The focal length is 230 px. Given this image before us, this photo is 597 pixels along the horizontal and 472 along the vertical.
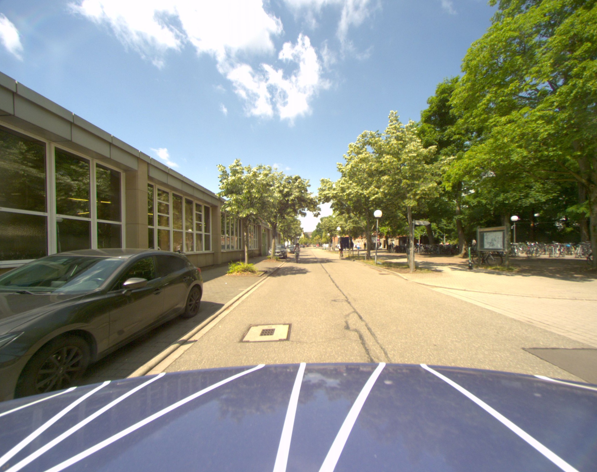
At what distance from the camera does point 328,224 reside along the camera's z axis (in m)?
48.0

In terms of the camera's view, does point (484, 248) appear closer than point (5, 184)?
Yes

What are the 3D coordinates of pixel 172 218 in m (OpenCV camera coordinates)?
(-6.21, -0.84, 11.74)

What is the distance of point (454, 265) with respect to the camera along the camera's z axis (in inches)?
606

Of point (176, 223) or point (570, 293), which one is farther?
point (176, 223)

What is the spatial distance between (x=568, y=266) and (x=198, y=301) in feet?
64.1

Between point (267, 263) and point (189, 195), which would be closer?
point (189, 195)

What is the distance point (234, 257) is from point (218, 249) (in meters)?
4.44

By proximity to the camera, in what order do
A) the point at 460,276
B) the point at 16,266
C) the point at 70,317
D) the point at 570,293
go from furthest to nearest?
the point at 460,276, the point at 570,293, the point at 16,266, the point at 70,317

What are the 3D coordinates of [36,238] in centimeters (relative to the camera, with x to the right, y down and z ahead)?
(-650, 8, 596)

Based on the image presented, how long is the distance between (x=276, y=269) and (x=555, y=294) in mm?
13022

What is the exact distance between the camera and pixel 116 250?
8.52 m

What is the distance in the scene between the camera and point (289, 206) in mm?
18870

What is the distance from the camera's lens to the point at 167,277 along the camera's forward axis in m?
4.34

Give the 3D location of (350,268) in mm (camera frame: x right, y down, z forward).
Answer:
(3706, 2312, 16529)

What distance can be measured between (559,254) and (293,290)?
72.6ft

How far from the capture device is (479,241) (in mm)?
12788

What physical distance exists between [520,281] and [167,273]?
40.0 ft

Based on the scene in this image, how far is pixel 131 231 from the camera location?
27.8 ft

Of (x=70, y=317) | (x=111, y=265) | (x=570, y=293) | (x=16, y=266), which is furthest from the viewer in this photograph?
(x=570, y=293)

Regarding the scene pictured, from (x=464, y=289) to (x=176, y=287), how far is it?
9.03m

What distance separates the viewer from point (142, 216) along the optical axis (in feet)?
29.0

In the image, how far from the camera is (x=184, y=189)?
11.7 metres
